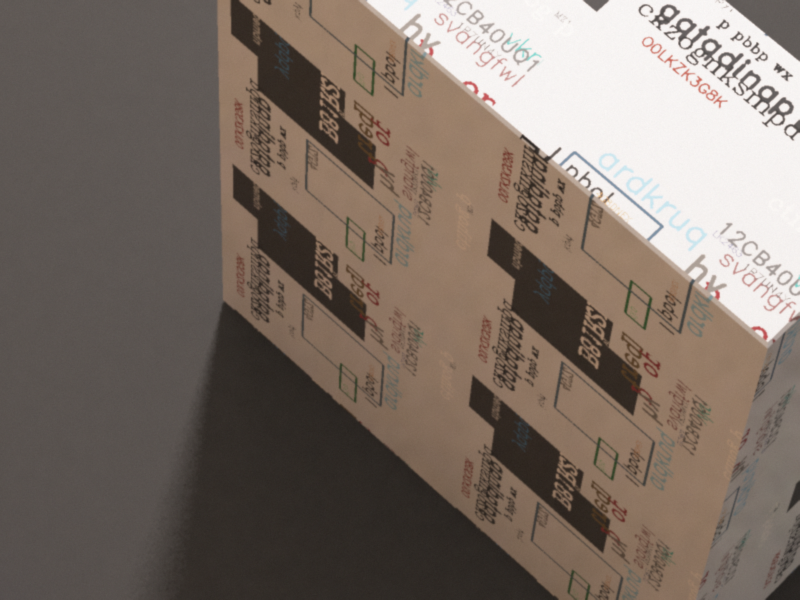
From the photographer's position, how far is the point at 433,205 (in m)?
0.857

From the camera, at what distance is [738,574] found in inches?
36.39

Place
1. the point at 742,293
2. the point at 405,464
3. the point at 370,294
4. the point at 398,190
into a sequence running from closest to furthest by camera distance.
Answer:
the point at 742,293 < the point at 398,190 < the point at 370,294 < the point at 405,464

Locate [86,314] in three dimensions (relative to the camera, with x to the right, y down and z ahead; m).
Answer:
(-0.085, 0.004, 1.009)

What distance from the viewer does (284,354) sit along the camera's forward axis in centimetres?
100.5

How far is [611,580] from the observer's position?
0.937 metres

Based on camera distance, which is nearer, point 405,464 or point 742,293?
point 742,293

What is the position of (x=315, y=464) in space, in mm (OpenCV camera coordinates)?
(-23, 44, 992)

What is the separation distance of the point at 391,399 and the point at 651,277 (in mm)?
184

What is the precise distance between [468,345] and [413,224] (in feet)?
0.136

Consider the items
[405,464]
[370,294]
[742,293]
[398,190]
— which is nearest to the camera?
[742,293]

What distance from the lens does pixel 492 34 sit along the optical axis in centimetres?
80.6

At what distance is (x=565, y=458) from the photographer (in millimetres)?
903

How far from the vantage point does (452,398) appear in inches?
36.73

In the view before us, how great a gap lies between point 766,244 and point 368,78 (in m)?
0.105

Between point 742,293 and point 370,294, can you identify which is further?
point 370,294

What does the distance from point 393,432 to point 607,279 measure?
0.181 meters

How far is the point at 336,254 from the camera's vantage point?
36.40 inches

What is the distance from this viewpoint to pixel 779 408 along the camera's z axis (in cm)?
82.6

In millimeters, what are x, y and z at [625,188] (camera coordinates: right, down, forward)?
(48, -24, 790)

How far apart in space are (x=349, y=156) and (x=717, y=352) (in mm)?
121

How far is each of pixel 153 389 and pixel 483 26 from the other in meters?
0.227
